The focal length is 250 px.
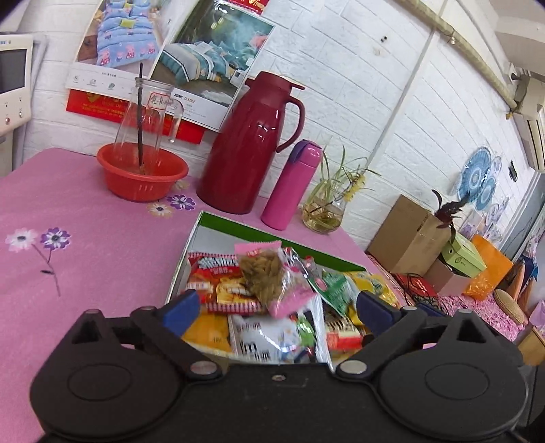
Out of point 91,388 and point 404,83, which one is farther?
point 404,83

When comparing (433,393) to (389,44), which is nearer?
(433,393)

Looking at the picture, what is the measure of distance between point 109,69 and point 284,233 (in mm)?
537

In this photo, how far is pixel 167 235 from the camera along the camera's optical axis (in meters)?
0.363

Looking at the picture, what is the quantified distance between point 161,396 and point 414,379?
61 millimetres

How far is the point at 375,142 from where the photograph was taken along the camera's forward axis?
0.684m

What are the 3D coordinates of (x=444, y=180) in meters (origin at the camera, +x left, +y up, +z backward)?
(-0.682, 0.215, -0.869)

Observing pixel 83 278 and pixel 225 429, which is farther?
pixel 83 278

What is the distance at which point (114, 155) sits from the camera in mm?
373

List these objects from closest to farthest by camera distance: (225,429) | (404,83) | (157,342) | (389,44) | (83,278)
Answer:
(225,429) → (157,342) → (83,278) → (389,44) → (404,83)

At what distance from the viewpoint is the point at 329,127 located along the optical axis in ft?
2.034

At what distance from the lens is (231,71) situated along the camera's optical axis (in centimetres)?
45.3

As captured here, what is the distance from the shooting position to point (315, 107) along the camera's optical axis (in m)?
0.578

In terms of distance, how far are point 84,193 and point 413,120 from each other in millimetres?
886

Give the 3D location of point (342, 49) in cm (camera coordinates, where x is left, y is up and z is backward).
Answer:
(-15.9, 45.9, -50.1)

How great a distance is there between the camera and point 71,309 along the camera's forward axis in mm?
184

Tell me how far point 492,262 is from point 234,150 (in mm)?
1286

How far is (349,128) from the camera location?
2.091ft

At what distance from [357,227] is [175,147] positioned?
0.633m

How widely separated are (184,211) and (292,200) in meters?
0.217

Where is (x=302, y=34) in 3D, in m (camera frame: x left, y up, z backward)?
(-0.056, 0.463, -0.458)

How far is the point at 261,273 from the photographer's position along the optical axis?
22.9cm

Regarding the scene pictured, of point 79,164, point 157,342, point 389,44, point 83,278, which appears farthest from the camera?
point 389,44
